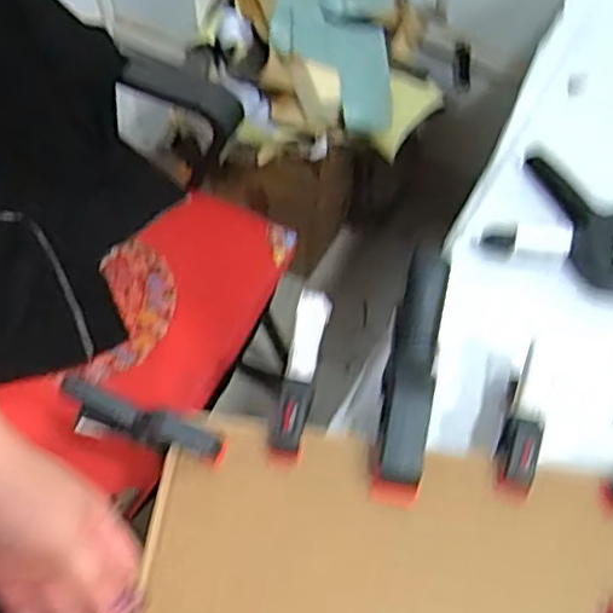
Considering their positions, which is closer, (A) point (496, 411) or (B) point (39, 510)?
(B) point (39, 510)

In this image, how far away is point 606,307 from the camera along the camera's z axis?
0.570m

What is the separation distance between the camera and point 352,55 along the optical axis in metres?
1.137

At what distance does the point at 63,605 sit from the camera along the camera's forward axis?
16.23 inches

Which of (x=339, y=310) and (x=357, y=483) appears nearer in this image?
(x=357, y=483)

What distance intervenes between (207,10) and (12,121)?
381 mm

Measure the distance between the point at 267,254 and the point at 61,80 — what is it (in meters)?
0.322

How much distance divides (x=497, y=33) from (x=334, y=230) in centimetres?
61.1

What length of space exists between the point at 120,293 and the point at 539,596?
64.0 centimetres

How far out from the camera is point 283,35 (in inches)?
45.71

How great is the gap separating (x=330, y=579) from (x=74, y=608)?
16.2cm

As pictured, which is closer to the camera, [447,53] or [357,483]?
[357,483]

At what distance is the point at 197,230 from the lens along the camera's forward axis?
98.3cm

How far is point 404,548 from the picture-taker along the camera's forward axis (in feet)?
1.516

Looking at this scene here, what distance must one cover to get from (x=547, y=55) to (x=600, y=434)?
37.7 centimetres

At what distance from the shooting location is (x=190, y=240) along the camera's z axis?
3.211 ft

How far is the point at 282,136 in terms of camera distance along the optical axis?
113.0cm

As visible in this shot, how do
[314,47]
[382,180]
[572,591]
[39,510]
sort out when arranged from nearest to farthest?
[39,510] < [572,591] < [314,47] < [382,180]

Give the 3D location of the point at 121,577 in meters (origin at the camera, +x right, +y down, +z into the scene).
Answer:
(-0.107, 0.157, 0.402)

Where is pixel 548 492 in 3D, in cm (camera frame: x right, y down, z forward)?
(16.0, 12.3, 45.7)

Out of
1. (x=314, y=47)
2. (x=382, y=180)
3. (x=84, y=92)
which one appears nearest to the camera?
(x=84, y=92)

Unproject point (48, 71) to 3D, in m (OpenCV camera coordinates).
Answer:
(-0.303, -0.274, 0.877)

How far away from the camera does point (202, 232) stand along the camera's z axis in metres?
0.982
